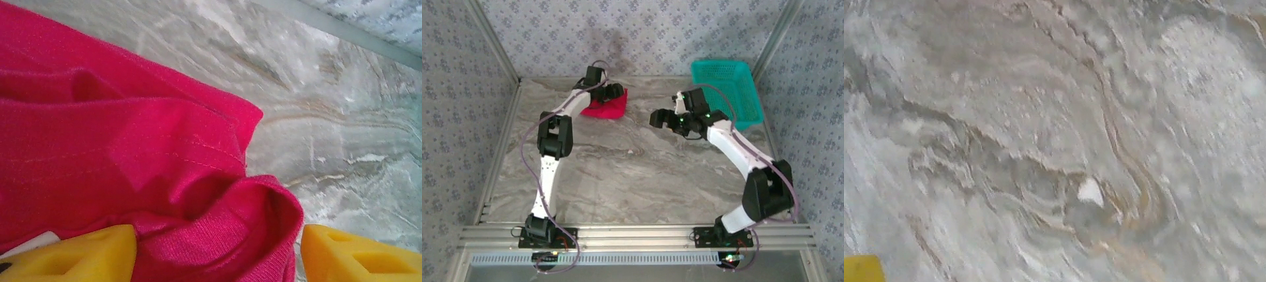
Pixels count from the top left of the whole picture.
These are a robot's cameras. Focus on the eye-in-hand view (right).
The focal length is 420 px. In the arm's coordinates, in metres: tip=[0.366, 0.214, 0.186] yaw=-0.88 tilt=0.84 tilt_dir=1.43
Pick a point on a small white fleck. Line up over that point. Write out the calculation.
Small white fleck: at (1091, 192)
Where the gripper would land: (1262, 211)
Offset right in the image ~ -0.112 m
Offset up in the image ~ 0.010 m
Image right, in the arm's axes = (cos(yaw), sin(yaw)) = (cos(-0.88), sin(-0.88)) = (0.637, -0.771)
Image up, in the arm's axes = (-sin(yaw), cos(yaw)) = (0.771, 0.637)
Move = offset right * image right + offset up * image up = -0.112 * (0.637, -0.771) + 0.010 * (0.771, 0.637) = (-0.064, 0.093) m
New position = tip + move = (0.366, 0.214) + (-0.064, 0.093) = (0.302, 0.307) m
Distance to move = sqrt((-0.064)**2 + 0.093**2) = 0.113 m
Lined up already (within 0.02 m)? 0.113 >= 0.02, so no
